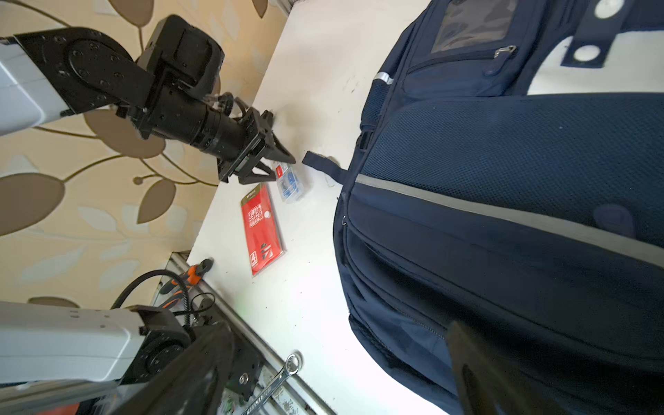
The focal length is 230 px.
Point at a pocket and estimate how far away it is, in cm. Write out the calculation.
Pixel: (471, 49)
Endpoints: (415, 48), (530, 48)
Apparent size = 530 - 415 = 115 px
Real size ≈ 12.4 cm
Distance from the camera = focal length · real size / apparent size = 230 · 12.4 / 115 = 24.8 cm
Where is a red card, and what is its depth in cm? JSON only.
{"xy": [264, 244], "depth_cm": 42.4}
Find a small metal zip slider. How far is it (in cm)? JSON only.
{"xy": [503, 52], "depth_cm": 21.4}
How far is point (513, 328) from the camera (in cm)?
13.3
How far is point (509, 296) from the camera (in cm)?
13.5
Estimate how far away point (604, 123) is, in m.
0.15
